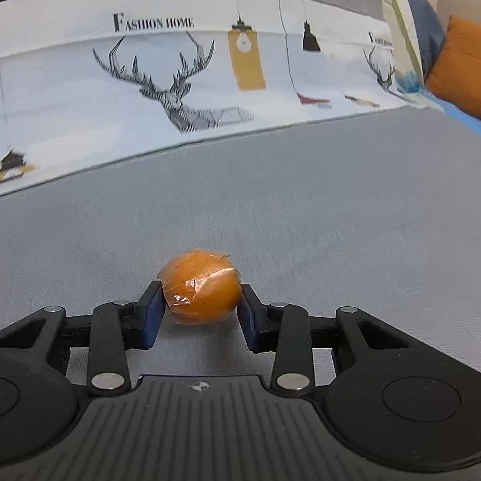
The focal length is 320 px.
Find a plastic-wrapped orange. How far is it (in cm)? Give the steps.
Position in the image: (201, 292)
Edge pixels: (165, 299), (239, 274)
Apparent span = sqrt((239 - 165)^2 + (299 - 274)^2) = 78 px
Physical span ≈ 3.3 cm
Depth = focal length * physical span / apparent span = 320 * 3.3 / 78 = 13.5 cm
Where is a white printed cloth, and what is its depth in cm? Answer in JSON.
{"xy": [161, 82], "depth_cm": 43.1}
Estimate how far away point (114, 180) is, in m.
0.291
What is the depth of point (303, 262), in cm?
20.4
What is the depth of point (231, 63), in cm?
47.5
